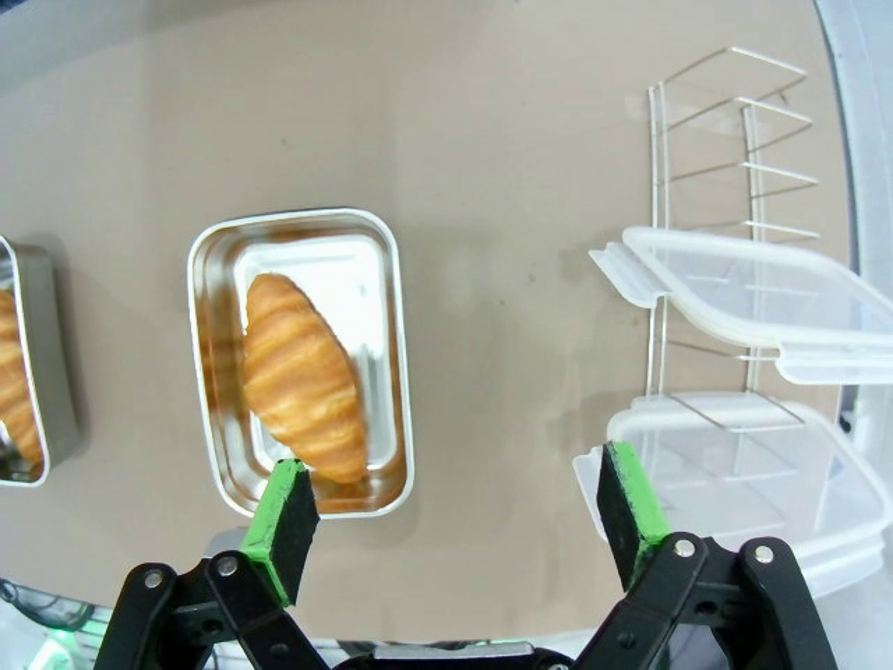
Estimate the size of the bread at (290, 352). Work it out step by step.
Actual span ≈ 13.6 cm
Edges: (269, 274), (324, 476)
Span in pixels = √((324 − 269)² + (476 − 274)²) = 209 px
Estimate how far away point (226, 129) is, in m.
0.312
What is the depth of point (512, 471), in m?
0.357
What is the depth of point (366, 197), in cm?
32.5
